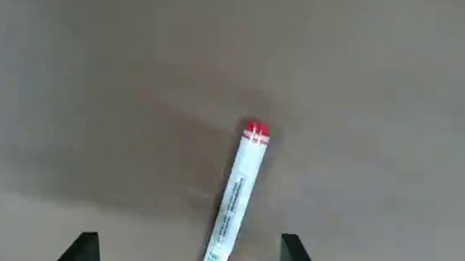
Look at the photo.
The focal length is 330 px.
Query: What is the two-direction offset between the gripper axis and the marker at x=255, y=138?
Result: Shift it 3.2 cm to the right and 4.6 cm up.
Query: How much reach is still needed along the approach axis to get level with the marker?
Result: About 2.3 cm, forward only.
